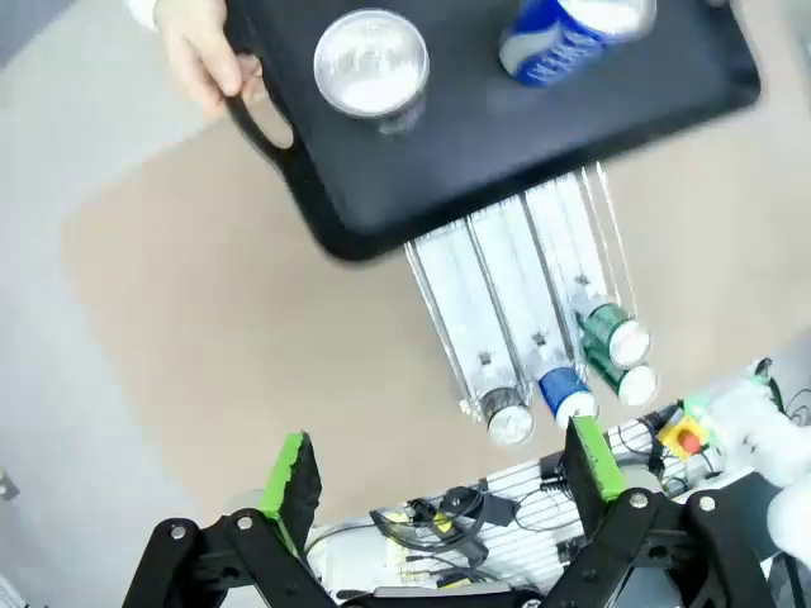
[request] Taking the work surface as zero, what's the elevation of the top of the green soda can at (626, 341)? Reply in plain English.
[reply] Its top is 0.142 m up.
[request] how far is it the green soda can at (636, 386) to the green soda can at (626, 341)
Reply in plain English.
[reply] Roughly 0.059 m.
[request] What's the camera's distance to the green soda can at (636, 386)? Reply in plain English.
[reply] 0.462 m or so.
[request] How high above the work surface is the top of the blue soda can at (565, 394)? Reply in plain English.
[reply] Its top is 0.141 m up.
